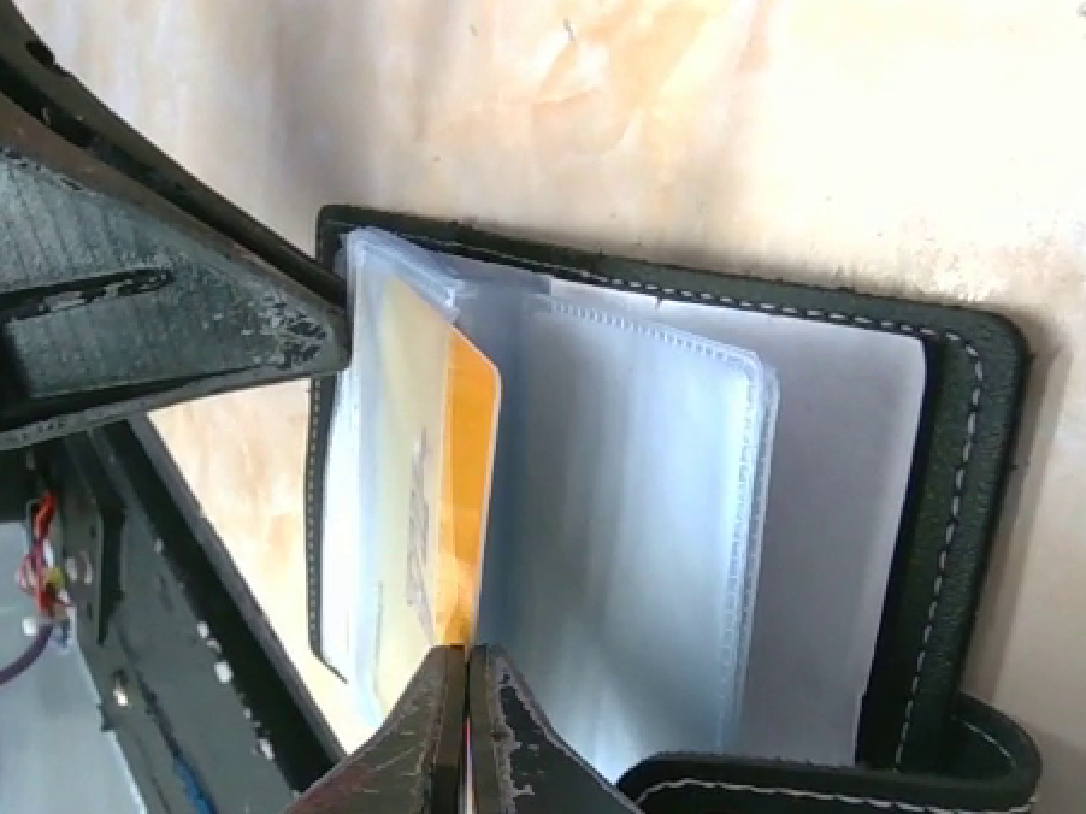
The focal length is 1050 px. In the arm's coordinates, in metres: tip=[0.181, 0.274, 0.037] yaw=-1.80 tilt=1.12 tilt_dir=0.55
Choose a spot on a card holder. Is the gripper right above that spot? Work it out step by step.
Card holder: at (906, 810)
Where the gripper would land: (558, 648)
Gap right in the image ≈ 0.067 m
Gap up in the image ≈ 0.002 m
Image right, in the arm's axes = (cos(yaw), sin(yaw)) = (cos(-1.80), sin(-1.80)) = (-0.227, -0.974)
Image up, in the arm's axes = (-sin(yaw), cos(yaw)) = (0.974, -0.227)
Move = gap right * image right + gap up * image up = 0.067 * (-0.227, -0.974) + 0.002 * (0.974, -0.227) = (-0.013, -0.066) m
New position = tip + move = (0.181, 0.274) + (-0.013, -0.066) = (0.168, 0.208) m
Length of the move = sqrt((-0.013)^2 + (-0.066)^2) = 0.067 m
Lined up (within 0.02 m)? 0.067 >= 0.02, so no
